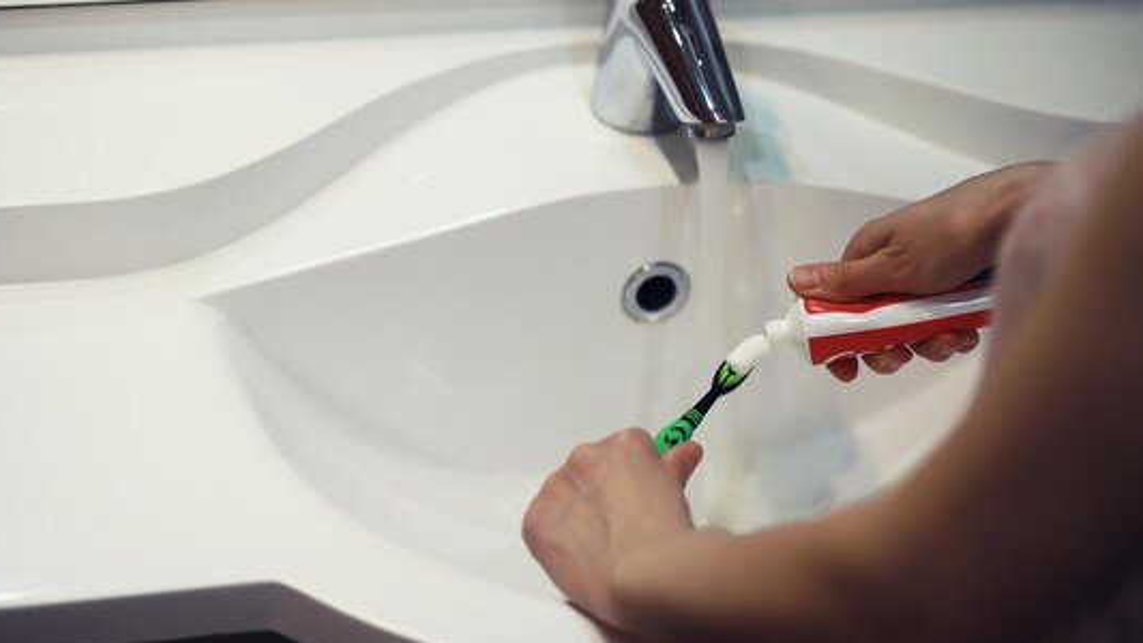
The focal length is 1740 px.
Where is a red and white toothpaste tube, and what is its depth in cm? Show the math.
Pixel: (880, 322)
Endpoints: (766, 337), (991, 305)
Size in the image = √((991 - 766)² + (337 - 305)²) = 227 px
Actual size ≈ 11.7 cm
Distance = focal length · actual size / size in the image = 1740 · 11.7 / 227 = 89.7 cm
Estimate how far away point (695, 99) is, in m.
0.933
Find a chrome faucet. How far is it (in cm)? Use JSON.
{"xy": [665, 11], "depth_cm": 93.8}
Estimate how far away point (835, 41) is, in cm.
105.9
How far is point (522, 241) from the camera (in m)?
0.983
